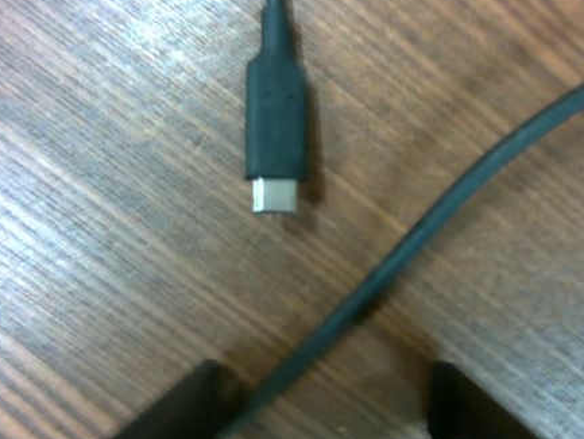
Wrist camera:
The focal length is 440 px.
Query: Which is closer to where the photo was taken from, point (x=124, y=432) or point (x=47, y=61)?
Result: Point (x=124, y=432).
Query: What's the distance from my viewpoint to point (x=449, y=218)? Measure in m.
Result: About 0.092 m.
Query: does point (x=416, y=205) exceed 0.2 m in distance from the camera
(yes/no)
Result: No.
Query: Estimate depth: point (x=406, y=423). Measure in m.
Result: About 0.096 m.
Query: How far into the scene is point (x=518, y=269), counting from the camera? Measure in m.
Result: About 0.091 m.
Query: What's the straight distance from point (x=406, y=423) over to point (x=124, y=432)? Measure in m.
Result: About 0.061 m.
